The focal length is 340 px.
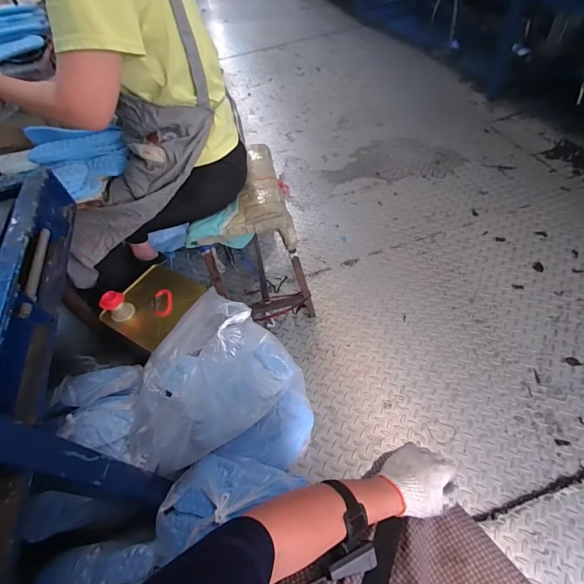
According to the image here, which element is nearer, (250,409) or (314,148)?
(250,409)

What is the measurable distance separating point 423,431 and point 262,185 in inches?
34.35

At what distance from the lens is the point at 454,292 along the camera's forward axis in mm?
1270

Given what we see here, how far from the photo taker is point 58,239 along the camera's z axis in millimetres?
689

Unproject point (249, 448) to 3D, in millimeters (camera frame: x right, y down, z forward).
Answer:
(-111, 411, 882)

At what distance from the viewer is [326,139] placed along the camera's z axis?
2.081 m

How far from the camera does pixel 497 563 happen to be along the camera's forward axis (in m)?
0.456

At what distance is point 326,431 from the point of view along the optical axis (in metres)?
1.025

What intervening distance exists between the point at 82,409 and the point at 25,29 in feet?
3.529

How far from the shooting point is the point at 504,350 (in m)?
1.109

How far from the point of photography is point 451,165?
181.1 cm

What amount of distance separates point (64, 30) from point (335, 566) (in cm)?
87.9

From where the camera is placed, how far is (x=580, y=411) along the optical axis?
96.3 cm

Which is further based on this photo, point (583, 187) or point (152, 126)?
point (583, 187)

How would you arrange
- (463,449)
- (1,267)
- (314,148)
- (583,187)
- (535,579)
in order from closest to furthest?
(1,267) < (535,579) < (463,449) < (583,187) < (314,148)

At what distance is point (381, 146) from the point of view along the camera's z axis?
200.6 centimetres

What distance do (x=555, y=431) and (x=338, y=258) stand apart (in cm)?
93.0

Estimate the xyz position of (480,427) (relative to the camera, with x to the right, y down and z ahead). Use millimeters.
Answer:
(563, 404, 978)

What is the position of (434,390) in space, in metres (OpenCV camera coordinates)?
(0.455, 0.314, 1.055)

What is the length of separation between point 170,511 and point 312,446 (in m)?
0.415

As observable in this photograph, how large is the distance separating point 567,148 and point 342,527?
225.2 cm

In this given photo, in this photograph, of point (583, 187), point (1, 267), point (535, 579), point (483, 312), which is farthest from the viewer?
point (583, 187)

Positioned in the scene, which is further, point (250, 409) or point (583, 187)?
point (583, 187)
